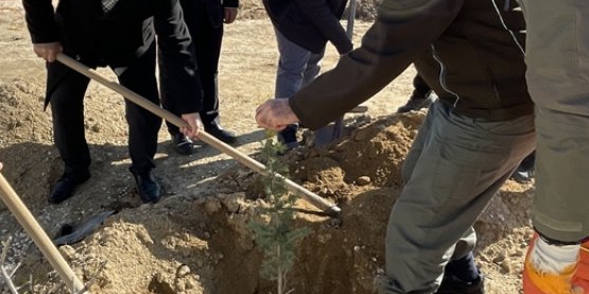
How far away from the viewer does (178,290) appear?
3.33 m

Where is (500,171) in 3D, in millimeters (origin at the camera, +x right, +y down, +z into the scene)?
(808, 92, 2575)

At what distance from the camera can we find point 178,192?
4.49 m

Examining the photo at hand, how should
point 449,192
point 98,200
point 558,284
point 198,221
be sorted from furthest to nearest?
point 98,200 → point 198,221 → point 449,192 → point 558,284

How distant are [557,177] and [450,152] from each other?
73cm

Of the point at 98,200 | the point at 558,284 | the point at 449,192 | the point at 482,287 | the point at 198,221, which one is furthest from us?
the point at 98,200

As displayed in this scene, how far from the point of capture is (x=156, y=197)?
443cm

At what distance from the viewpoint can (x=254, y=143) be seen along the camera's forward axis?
17.5ft

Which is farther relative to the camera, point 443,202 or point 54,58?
point 54,58

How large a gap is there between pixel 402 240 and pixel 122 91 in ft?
6.50

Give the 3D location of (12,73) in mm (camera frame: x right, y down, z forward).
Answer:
(-3487, -904, 7558)

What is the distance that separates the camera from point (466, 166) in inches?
97.9

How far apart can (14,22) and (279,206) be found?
874 cm

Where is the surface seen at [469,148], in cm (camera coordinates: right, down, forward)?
(66, 0, 248)

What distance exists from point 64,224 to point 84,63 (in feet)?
3.62

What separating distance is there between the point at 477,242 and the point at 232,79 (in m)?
4.11

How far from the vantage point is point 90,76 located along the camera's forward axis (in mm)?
3854

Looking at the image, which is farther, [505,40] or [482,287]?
[482,287]

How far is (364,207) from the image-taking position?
354 cm

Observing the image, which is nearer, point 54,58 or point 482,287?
point 482,287

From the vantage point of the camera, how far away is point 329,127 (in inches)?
191

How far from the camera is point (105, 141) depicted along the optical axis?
533 cm

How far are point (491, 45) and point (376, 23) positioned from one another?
1.40 ft
